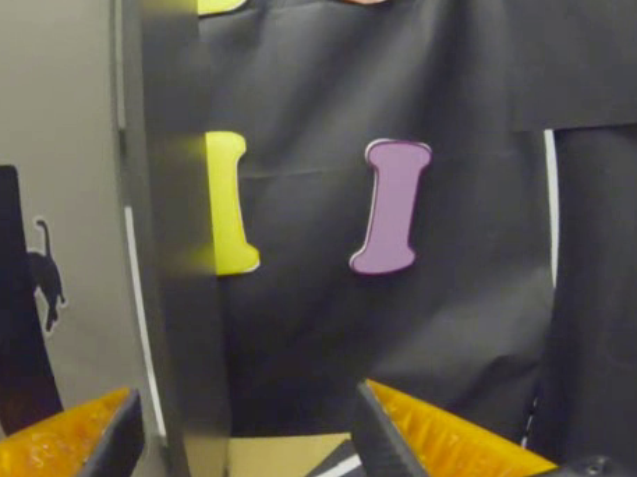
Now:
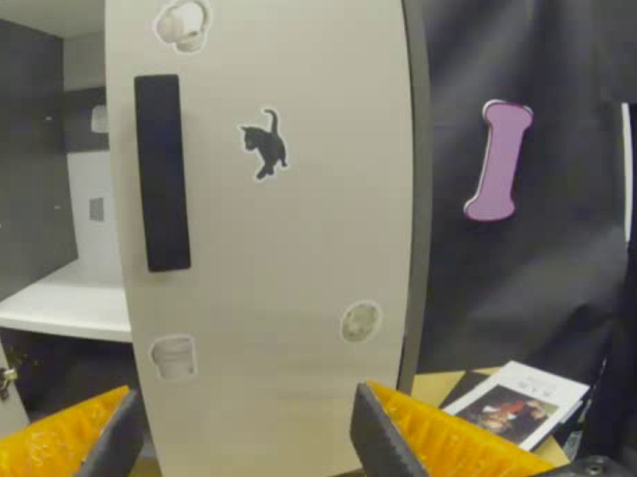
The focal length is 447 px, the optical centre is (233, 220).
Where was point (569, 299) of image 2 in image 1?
[487, 349]
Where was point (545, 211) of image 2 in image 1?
[454, 257]
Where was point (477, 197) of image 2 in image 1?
[365, 248]
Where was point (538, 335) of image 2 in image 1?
[452, 388]
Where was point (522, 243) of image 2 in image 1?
[426, 294]
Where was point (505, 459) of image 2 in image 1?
on the gripper
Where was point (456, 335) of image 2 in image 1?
[354, 395]
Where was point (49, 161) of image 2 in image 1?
out of view
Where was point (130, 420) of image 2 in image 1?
on the gripper
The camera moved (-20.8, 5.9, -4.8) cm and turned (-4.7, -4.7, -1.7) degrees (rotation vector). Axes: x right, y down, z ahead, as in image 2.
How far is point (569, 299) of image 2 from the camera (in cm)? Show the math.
Same point in image 1: (487, 349)
Lens distortion: too large to triangulate
Estimated depth ≈ 84.1 cm
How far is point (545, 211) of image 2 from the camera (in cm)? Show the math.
Same point in image 1: (454, 257)
Lens distortion: too large to triangulate
Estimated depth ≈ 84.2 cm
